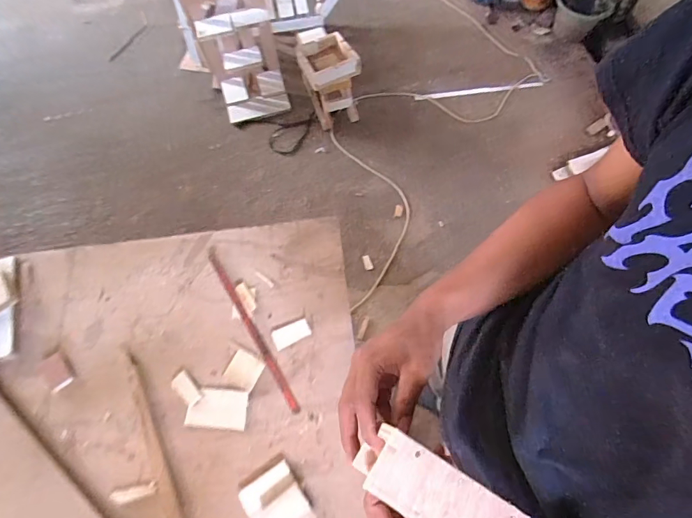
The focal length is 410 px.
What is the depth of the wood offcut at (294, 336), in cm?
65.9
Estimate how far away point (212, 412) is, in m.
0.618
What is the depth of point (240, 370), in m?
0.637
